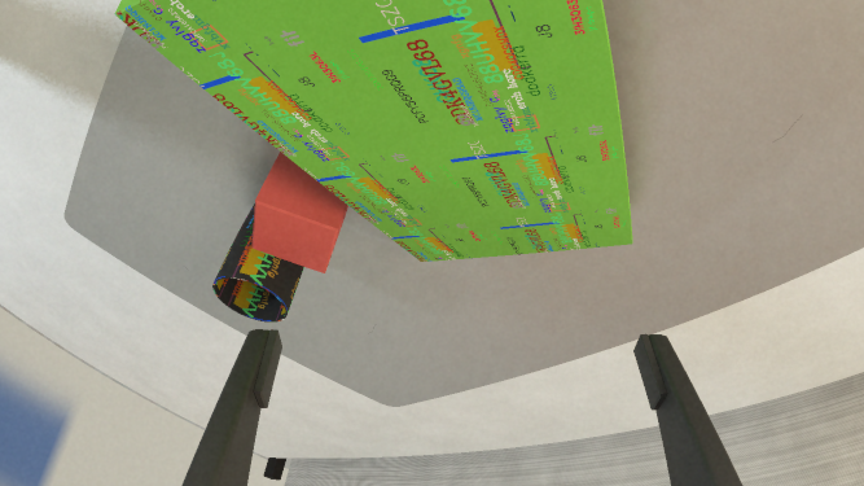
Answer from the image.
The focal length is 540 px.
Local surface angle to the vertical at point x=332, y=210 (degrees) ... 0°
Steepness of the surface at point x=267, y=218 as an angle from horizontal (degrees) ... 0°
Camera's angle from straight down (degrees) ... 53°
